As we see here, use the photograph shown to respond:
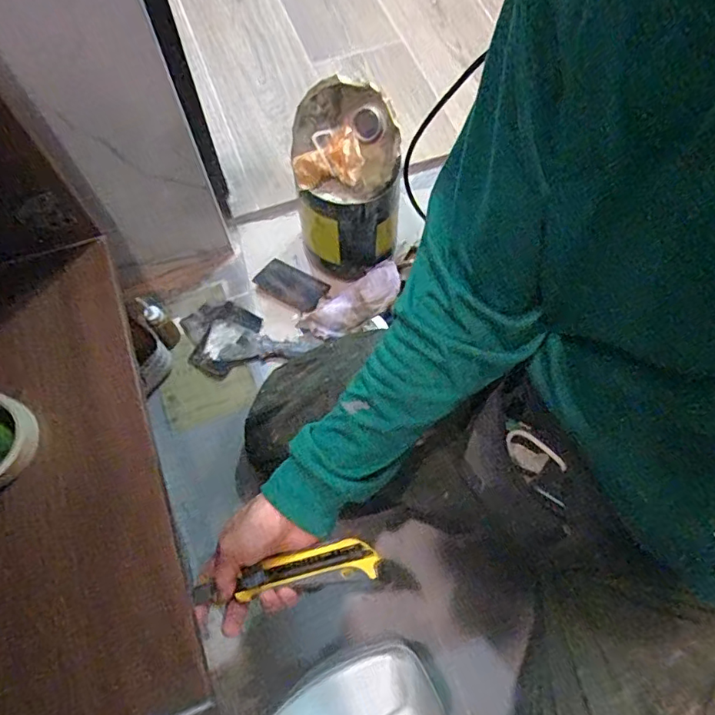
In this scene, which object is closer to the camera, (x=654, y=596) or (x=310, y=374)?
(x=654, y=596)

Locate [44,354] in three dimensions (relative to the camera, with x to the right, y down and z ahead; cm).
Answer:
(-39.7, -0.4, 66.5)

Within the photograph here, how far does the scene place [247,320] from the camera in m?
0.876

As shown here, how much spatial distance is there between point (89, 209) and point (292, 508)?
548mm

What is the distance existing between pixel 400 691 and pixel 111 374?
0.539 meters

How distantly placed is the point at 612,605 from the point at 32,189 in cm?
70.6

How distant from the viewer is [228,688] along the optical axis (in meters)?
0.659

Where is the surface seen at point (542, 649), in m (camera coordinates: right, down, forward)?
(0.176, 0.278, 0.500)

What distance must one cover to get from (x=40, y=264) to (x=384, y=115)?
461mm

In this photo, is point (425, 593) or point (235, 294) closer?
point (425, 593)

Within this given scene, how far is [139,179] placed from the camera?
0.760m

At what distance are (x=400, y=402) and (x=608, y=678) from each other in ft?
0.988

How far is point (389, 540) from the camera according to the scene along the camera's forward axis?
0.738 meters

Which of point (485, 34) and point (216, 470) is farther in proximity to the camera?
point (485, 34)

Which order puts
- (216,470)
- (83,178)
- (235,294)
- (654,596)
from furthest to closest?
(235,294), (216,470), (83,178), (654,596)

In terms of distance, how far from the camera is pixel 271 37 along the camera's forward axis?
117.2 centimetres

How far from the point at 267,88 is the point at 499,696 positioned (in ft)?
3.730

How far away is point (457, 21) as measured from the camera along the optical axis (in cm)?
119.6

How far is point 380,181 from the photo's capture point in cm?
70.9

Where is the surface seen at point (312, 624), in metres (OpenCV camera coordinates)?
(-0.060, 0.355, 0.697)

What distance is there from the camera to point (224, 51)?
3.652 ft

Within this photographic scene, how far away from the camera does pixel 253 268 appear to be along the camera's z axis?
915 mm

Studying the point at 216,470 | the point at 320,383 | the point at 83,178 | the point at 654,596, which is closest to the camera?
the point at 654,596
